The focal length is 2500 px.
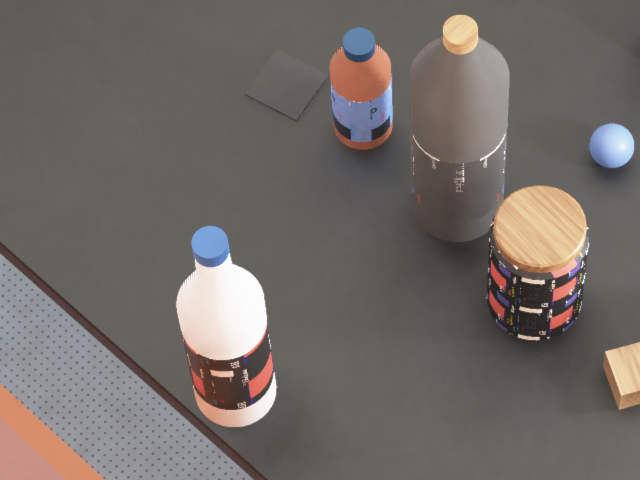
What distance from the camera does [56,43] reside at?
8.213ft

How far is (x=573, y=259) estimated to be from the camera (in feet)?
7.255

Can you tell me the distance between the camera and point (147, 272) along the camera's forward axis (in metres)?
2.381

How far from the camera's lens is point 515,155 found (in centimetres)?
242.3

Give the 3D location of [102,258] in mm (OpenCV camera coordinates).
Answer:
(-208, 18, 2390)

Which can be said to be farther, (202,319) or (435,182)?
(435,182)

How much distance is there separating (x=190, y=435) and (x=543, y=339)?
0.949m

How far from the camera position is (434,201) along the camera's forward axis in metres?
2.323

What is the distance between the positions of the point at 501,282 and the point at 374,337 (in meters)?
0.152

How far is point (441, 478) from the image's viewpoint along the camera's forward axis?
2273 millimetres

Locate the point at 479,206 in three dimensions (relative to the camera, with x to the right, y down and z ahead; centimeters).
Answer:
(14.9, -3.1, 232.7)

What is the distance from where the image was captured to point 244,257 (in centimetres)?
238.4

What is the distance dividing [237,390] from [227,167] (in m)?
0.286

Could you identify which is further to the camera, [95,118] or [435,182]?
[95,118]

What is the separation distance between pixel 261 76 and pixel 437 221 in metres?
0.251

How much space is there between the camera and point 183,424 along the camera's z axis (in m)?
3.191

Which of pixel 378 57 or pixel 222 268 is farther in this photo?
pixel 378 57
